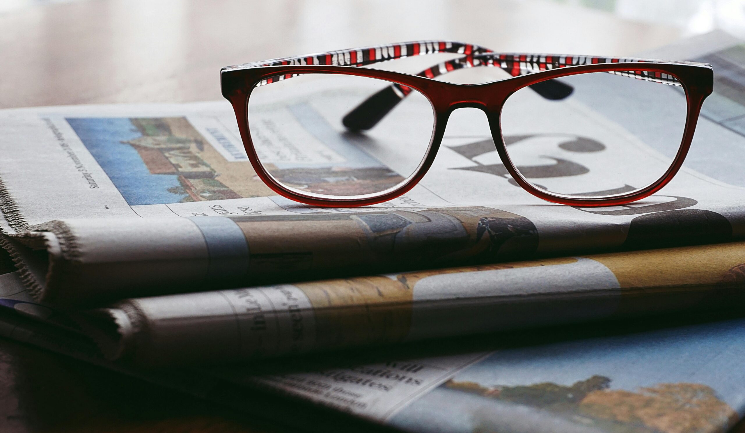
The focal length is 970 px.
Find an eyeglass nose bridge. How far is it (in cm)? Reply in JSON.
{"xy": [474, 96], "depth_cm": 26.6}
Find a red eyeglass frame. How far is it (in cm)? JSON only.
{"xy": [463, 98], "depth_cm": 26.5}
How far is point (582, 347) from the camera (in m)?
0.207
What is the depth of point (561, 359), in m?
0.202
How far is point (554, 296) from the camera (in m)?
0.208
